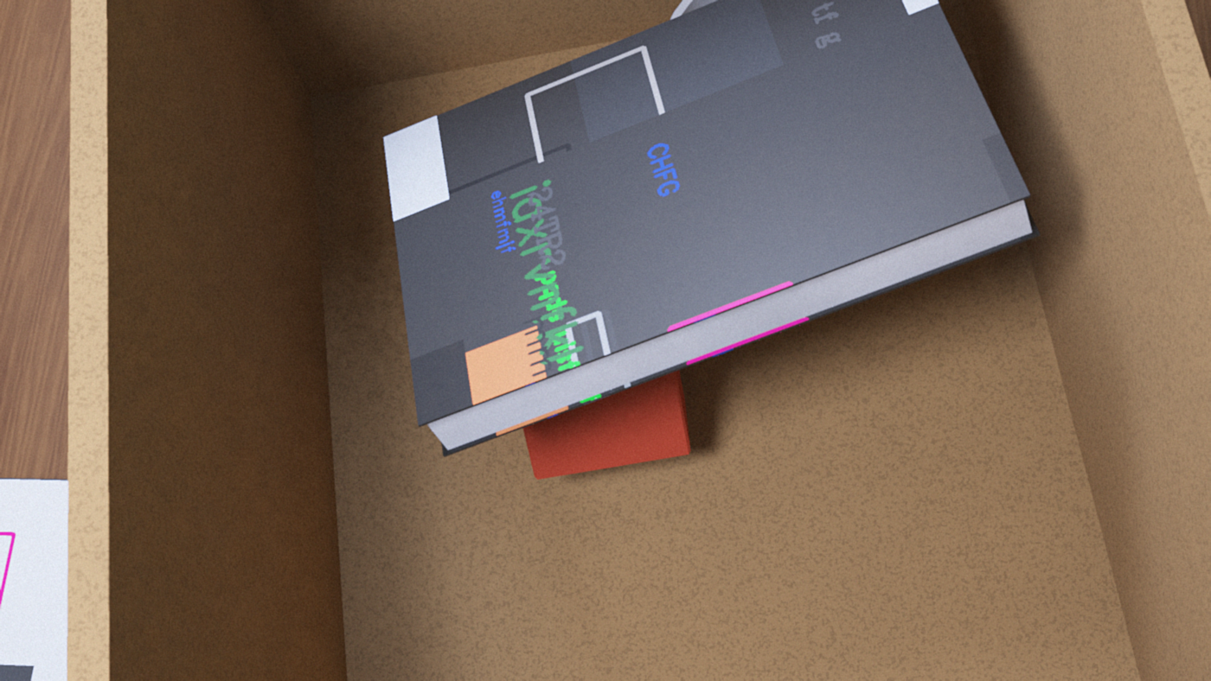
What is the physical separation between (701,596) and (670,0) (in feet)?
0.811

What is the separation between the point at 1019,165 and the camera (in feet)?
2.073

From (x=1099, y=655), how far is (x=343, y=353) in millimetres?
308

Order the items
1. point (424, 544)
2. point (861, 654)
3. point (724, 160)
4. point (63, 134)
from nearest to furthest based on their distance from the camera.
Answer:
point (724, 160) → point (861, 654) → point (424, 544) → point (63, 134)

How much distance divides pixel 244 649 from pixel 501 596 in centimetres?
13.6

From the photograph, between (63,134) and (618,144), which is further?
(63,134)

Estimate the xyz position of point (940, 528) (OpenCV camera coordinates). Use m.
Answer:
(0.122, 0.068, 0.605)

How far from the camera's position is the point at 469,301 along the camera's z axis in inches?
21.51

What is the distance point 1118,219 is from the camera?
0.494m

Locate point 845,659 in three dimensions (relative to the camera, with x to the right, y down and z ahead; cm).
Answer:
(8.5, 11.3, 59.1)

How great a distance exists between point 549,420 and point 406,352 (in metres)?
0.093

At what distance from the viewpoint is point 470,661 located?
0.609 metres

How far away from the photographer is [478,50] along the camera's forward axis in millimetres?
702

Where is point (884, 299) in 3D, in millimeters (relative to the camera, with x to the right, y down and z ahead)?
(108, -16, 644)

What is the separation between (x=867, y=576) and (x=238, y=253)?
25.0 cm

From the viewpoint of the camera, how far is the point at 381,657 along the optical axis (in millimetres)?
614

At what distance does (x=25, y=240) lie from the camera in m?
0.711

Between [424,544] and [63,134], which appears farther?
[63,134]

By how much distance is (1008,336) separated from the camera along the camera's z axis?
63.1 centimetres

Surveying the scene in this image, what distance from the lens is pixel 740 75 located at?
1.844 ft

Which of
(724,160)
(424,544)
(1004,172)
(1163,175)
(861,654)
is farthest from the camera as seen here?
(424,544)

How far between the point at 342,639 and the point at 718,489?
0.492ft
